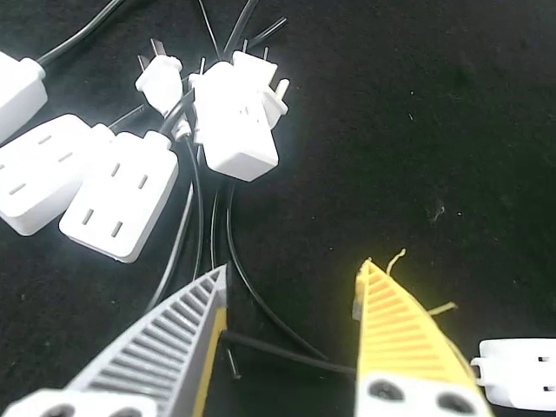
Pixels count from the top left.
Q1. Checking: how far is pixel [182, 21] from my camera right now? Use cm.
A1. 23.8

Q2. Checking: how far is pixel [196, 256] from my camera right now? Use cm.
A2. 17.8

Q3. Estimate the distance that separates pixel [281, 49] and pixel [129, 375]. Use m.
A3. 0.213

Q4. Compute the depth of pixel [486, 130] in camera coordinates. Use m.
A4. 0.258

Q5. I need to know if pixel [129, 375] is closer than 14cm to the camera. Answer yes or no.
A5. yes

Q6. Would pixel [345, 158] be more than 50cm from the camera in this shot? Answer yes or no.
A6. no

